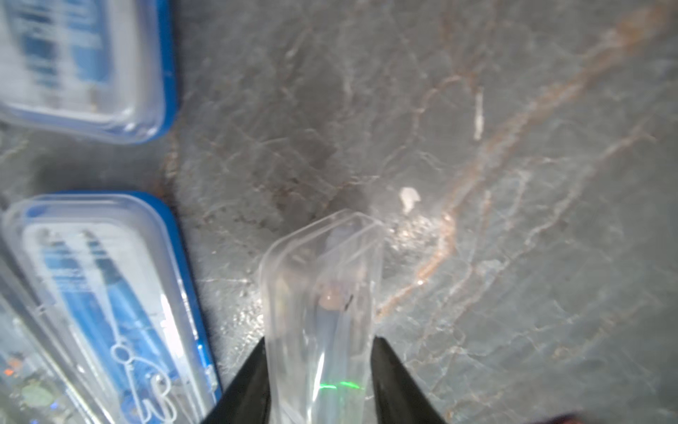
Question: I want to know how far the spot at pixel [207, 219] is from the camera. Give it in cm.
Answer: Around 9.2 cm.

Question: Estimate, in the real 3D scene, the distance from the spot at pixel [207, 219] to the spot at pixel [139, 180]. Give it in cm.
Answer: Around 2.6 cm.

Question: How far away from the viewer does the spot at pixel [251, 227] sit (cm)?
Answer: Around 9.3 cm.

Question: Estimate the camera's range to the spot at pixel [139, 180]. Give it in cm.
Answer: Around 8.6 cm.

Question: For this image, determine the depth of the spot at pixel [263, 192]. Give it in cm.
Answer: Around 8.8 cm.

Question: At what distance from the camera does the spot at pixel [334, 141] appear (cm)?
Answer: Around 8.1 cm.

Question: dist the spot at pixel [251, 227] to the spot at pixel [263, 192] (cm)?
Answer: Around 1.5 cm.

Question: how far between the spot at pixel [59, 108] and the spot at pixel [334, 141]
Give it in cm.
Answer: Around 7.8 cm.

